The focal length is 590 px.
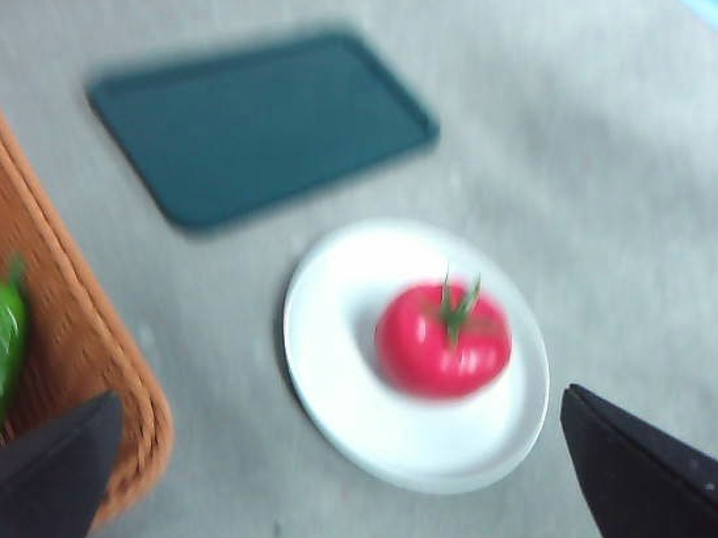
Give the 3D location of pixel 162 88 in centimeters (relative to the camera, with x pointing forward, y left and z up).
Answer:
(49.0, 16.3, 15.0)

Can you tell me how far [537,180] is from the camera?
56.7cm

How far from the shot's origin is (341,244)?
43.6cm

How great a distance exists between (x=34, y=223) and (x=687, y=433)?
458 millimetres

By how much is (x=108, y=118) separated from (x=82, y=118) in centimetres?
2.0

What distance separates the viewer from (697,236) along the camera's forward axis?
588 mm

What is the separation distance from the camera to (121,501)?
0.257 metres

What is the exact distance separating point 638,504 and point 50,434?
0.097m

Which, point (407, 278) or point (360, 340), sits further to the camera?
point (407, 278)

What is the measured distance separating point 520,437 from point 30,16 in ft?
1.675

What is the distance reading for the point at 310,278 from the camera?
16.27 inches

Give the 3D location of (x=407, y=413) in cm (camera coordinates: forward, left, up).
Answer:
(38.7, -3.1, -9.4)

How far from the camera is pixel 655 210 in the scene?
593 mm

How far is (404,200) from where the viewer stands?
0.501 meters

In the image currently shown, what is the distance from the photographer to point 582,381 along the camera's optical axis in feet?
1.468

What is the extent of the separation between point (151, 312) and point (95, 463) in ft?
0.914

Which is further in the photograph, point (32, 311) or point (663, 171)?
point (663, 171)

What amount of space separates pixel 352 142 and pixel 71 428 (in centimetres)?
43.8

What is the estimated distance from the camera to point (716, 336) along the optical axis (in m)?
0.516

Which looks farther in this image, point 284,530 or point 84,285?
point 284,530

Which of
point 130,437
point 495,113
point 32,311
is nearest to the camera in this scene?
point 130,437

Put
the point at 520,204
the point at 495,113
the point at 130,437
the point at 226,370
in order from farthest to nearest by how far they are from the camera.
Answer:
the point at 495,113, the point at 520,204, the point at 226,370, the point at 130,437

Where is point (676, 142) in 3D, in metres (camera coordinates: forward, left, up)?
(0.676, -0.354, 0.142)
